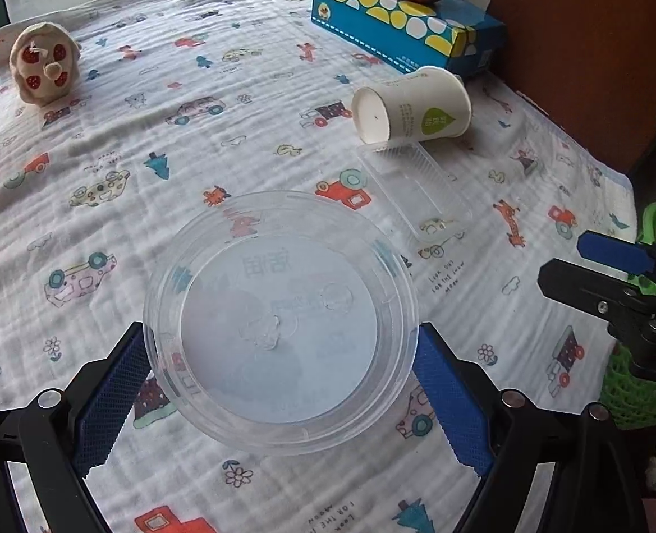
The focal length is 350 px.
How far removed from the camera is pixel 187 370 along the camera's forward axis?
0.372 ft

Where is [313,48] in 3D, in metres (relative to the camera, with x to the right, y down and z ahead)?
(-0.011, -0.257, 0.353)

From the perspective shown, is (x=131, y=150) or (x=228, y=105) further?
(x=228, y=105)

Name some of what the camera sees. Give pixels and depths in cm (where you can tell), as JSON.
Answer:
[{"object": "paper cup", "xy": [412, 108], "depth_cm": 23.8}, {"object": "blue box", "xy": [403, 18], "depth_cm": 30.0}, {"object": "round clear plastic lid", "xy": [280, 324]}]

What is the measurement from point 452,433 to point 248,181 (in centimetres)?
20.5

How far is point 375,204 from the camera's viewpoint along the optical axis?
0.246m

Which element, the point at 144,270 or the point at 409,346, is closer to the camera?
the point at 409,346

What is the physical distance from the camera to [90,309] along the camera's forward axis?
0.166 metres

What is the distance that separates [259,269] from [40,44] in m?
0.315

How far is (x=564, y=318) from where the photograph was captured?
8.78 inches

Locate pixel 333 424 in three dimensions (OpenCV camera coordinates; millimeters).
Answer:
(3, 58, 117)

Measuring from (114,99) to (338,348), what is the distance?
0.306m

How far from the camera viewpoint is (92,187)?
20.4cm

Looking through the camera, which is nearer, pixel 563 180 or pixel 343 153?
pixel 343 153

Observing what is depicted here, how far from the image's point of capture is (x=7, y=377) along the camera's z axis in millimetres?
130

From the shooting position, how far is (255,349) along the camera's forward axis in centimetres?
12.0

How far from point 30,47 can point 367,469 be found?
0.419 m

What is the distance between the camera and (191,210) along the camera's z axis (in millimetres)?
213
